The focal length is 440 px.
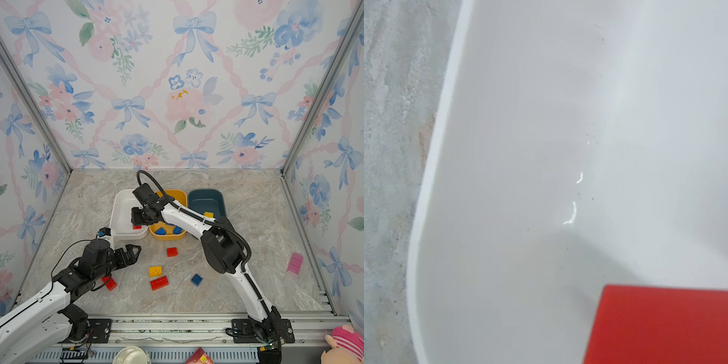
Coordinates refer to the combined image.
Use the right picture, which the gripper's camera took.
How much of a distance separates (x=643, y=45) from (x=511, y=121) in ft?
0.195

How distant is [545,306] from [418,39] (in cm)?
17.1

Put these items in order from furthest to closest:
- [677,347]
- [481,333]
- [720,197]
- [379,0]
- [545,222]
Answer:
1. [379,0]
2. [545,222]
3. [481,333]
4. [720,197]
5. [677,347]

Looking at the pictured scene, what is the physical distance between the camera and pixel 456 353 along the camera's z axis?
0.575 ft

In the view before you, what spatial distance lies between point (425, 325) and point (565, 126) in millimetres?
85

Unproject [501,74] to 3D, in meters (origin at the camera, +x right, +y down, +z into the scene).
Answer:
(-0.014, -0.035, 0.164)

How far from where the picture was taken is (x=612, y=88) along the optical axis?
7.40 inches

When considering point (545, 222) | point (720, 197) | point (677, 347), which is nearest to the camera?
point (677, 347)

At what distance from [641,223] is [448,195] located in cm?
7.2

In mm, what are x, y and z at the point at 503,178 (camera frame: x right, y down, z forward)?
(-14, -2, 183)

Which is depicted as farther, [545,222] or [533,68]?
[545,222]

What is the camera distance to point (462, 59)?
154 millimetres

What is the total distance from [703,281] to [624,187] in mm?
49

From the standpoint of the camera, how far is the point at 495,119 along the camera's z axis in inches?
6.68

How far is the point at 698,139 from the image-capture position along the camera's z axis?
0.528 ft

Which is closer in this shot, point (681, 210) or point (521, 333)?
point (681, 210)

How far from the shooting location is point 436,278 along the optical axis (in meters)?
0.177

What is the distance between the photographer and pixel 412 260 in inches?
6.85

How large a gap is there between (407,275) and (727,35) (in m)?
0.139

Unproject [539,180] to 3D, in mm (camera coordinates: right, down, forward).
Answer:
(-1, -1, 196)

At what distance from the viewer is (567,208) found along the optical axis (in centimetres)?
20.6

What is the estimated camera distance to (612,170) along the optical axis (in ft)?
0.626

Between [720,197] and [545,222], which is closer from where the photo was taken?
[720,197]
